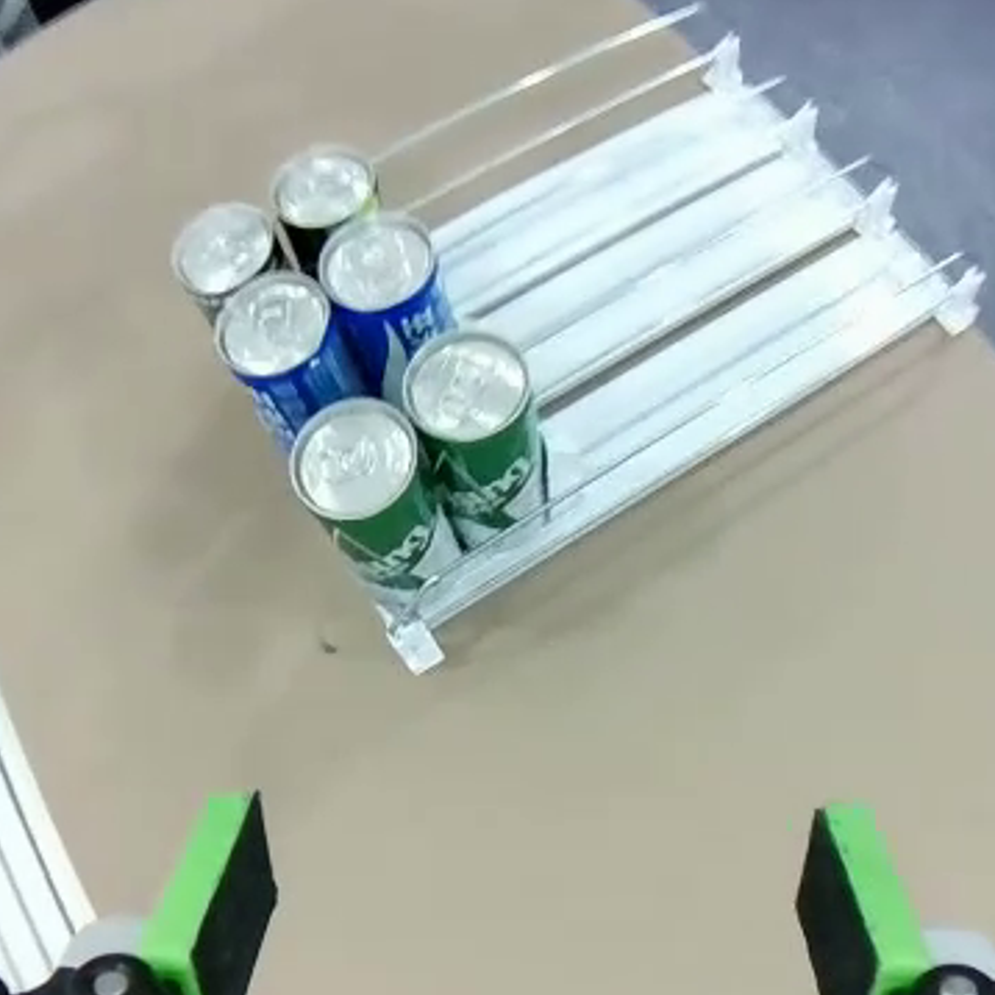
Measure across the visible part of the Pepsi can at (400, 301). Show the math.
Actual size ~ 4.6 cm
Edge pixels: (344, 327), (441, 284)
Size in pixels = sqrt((441 - 344)**2 + (327 - 284)**2) = 106 px
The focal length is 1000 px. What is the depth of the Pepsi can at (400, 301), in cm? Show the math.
Distance from the camera = focal length * actual size / size in pixels = 1000 * 4.6 / 106 = 43.4 cm
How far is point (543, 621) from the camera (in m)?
0.51
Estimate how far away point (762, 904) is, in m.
0.45
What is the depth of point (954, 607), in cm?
49.0
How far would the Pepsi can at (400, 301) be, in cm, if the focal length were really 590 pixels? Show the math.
Distance from the camera = focal length * actual size / size in pixels = 590 * 4.6 / 106 = 25.6 cm
